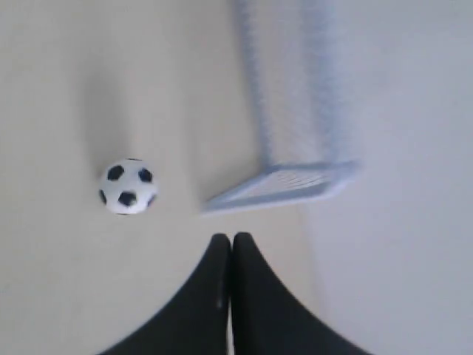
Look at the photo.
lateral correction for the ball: left
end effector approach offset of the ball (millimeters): 121
